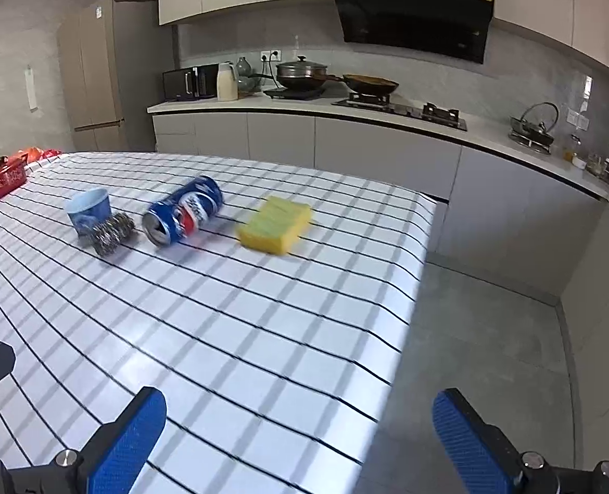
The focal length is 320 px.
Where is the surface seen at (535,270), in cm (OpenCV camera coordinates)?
(130.7, 7.7, 146.2)

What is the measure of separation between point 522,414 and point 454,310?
2.095 feet

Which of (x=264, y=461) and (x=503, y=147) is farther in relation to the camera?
(x=503, y=147)

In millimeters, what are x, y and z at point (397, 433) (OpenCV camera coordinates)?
(343, 653, 964)

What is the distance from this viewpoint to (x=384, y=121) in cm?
149.0

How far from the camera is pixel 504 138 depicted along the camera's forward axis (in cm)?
143.6

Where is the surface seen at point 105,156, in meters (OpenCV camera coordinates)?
(-0.593, -0.299, 0.808)

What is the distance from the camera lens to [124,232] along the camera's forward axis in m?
0.384

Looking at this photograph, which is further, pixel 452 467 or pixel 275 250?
pixel 452 467

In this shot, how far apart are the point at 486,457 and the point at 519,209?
169.6cm

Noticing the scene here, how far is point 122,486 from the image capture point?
0.059 m

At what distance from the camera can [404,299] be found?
32.6cm

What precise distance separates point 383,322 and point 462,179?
142.1 centimetres

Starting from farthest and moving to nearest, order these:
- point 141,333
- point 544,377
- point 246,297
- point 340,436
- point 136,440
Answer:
point 544,377, point 246,297, point 141,333, point 340,436, point 136,440

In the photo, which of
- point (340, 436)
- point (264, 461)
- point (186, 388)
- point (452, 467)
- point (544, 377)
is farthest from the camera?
point (544, 377)

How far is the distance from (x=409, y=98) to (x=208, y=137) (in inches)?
51.60

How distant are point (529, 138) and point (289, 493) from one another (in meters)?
1.914

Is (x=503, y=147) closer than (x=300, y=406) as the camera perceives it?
No

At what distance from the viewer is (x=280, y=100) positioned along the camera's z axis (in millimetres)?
1772

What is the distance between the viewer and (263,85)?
2.201 m

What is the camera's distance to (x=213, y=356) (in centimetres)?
25.1

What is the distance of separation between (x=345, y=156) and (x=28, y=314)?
1594 millimetres

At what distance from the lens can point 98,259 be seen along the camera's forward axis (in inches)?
14.59
